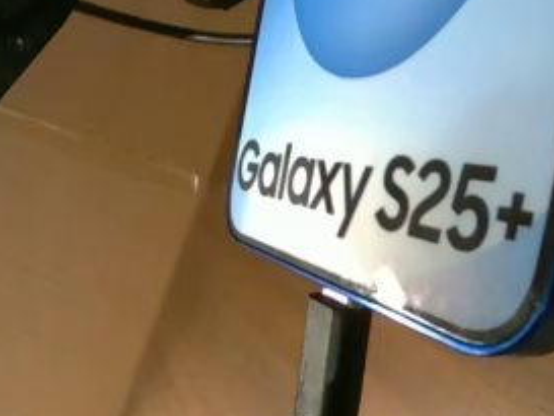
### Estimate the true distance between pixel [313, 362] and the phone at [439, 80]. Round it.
4 cm.

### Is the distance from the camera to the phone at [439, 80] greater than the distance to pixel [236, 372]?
No.

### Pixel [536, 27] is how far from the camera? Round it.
7 cm.

